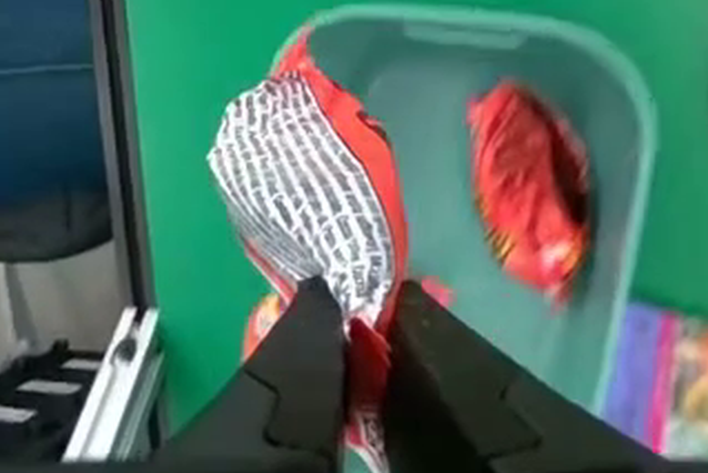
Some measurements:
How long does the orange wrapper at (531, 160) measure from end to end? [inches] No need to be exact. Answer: 2 in
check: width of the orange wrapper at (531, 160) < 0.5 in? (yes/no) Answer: no
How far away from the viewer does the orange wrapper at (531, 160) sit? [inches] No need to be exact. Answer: 9 in
